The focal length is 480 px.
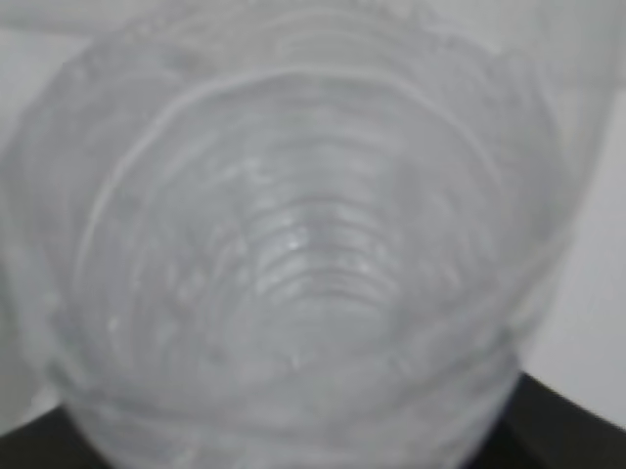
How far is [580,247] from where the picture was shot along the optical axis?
301 millimetres

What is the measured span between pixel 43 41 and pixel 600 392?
50.6cm

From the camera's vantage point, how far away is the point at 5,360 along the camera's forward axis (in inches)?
9.64

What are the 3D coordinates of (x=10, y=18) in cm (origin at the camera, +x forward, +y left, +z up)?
(45.0, 28.4, 18.6)

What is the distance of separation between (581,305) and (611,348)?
0.089ft

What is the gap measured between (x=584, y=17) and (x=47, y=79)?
43.6cm

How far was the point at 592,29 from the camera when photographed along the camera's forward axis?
38.1 centimetres

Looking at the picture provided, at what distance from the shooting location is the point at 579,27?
1.252ft

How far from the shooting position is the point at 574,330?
0.865ft

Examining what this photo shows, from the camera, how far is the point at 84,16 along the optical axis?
43.8 centimetres

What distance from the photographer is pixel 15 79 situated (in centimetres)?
40.4

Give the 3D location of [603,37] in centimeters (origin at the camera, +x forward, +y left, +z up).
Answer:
(38.3, -22.9, 14.2)

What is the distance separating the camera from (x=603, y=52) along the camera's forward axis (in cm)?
39.2

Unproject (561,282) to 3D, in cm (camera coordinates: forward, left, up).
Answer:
(28.4, -14.5, -3.9)

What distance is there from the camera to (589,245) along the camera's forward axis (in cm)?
30.3
